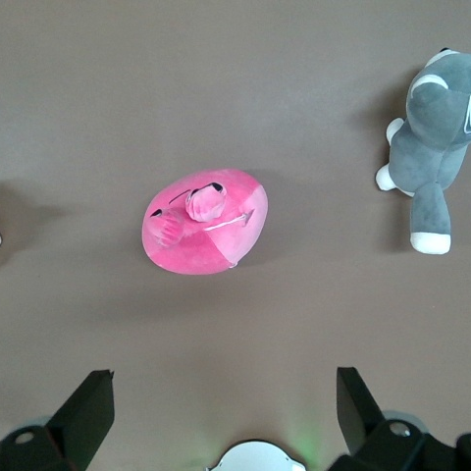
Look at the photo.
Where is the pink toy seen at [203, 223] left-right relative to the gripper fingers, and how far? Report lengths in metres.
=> 0.044 m left
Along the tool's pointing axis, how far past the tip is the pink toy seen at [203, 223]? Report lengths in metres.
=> Roughly 0.315 m
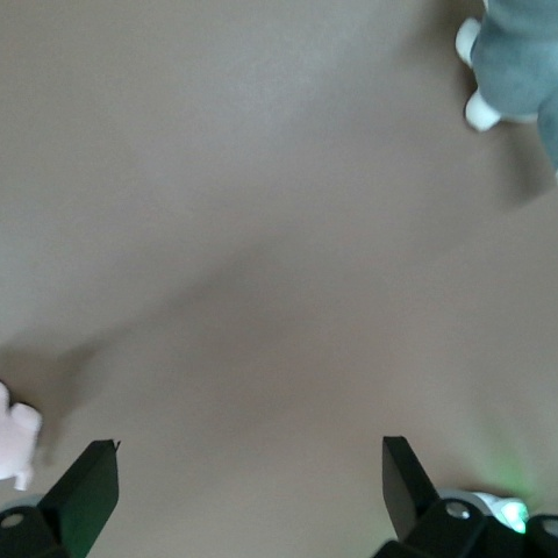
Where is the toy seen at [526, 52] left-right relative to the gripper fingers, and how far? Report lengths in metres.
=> 0.238 m right
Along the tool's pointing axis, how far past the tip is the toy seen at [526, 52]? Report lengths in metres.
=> Roughly 0.270 m
